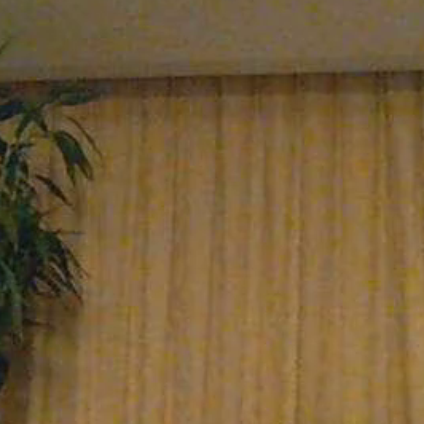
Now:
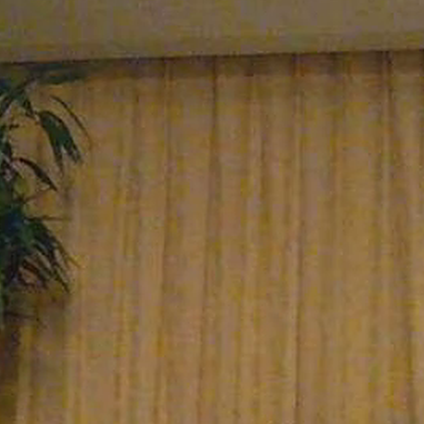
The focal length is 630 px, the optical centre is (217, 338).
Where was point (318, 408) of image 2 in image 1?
[317, 412]
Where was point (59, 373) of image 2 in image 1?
[70, 378]
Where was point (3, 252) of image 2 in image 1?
[21, 264]
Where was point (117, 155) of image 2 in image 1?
[126, 170]
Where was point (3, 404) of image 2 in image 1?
[17, 407]
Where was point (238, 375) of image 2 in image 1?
[241, 380]
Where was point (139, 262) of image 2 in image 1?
[147, 272]
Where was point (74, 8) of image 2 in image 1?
[87, 34]
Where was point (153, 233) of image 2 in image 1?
[160, 245]
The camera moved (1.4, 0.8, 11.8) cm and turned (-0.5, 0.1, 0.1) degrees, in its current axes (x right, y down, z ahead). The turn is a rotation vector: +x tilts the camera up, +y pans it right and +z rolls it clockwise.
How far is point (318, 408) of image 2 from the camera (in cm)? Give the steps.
Same point in image 1: (317, 412)
Lens distortion: small
Without the rotation = (317, 412) rotated by (0.5, -0.1, -0.1) degrees = (316, 406)
Shift in x = 316 - 318 = -2 px, too small to triangulate
Depth ≈ 242.2 cm
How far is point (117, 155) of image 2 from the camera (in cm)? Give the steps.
Same point in image 1: (126, 170)
Lens distortion: small
Without the rotation = (126, 170) rotated by (0.5, -0.1, -0.1) degrees = (124, 164)
Shift in y = 164 - 155 = 9 px, too small to triangulate
Depth ≈ 254.8 cm
